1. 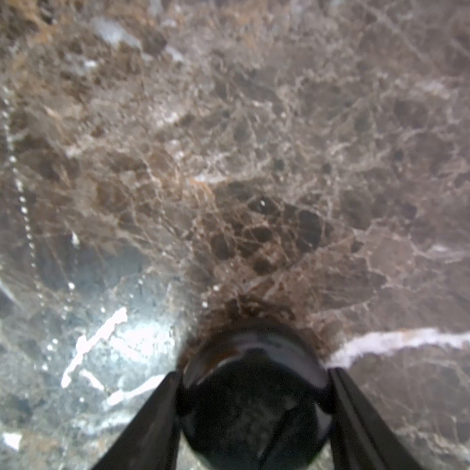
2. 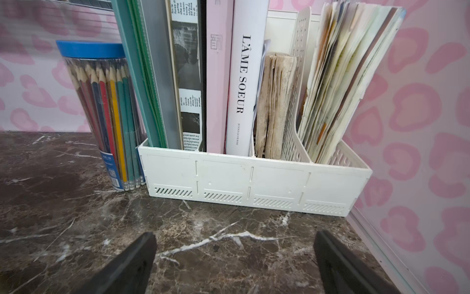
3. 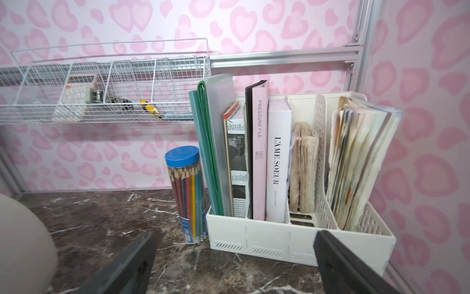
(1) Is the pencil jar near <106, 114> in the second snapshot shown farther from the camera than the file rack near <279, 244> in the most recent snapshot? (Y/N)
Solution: N
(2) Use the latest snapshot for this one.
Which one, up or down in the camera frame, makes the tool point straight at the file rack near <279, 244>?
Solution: Down
